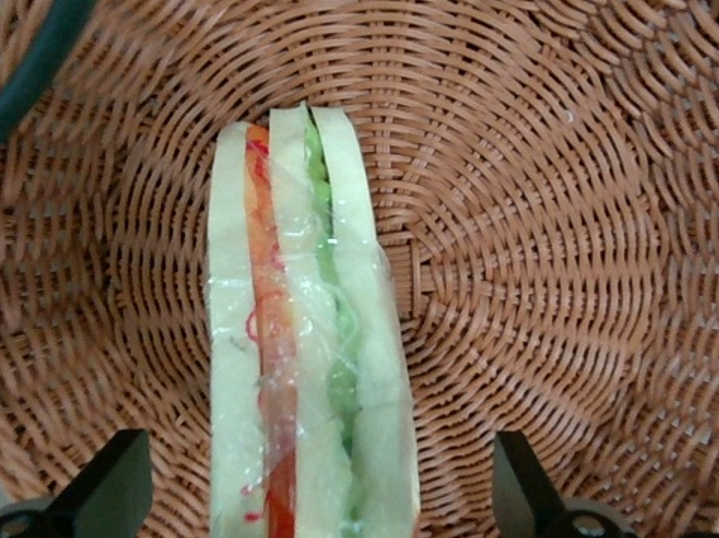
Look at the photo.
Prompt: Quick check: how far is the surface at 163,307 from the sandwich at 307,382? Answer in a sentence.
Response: A string stretched from the surface at 163,307 to the sandwich at 307,382 would measure 10.7 centimeters.

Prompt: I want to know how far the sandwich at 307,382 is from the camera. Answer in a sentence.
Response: The distance from the camera to the sandwich at 307,382 is 14.7 centimeters.

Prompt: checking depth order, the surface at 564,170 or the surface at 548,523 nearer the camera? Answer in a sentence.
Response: In this photo, of the surface at 564,170 and the surface at 548,523, the one closer to the camera is the surface at 548,523.

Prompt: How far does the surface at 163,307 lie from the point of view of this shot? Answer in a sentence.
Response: From the lens, the surface at 163,307 is about 23.2 centimeters away.

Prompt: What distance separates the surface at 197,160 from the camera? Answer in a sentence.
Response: From the lens, the surface at 197,160 is about 22.0 centimeters away.

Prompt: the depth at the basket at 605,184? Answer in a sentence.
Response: The estimated depth of the basket at 605,184 from the camera is 21.1 centimeters.

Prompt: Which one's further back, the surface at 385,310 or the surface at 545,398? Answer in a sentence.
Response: Ranking the surface at 385,310 and the surface at 545,398 by depth, the farther comes out as the surface at 545,398.

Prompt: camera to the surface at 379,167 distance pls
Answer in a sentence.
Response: The depth of the surface at 379,167 is 21.6 centimeters.

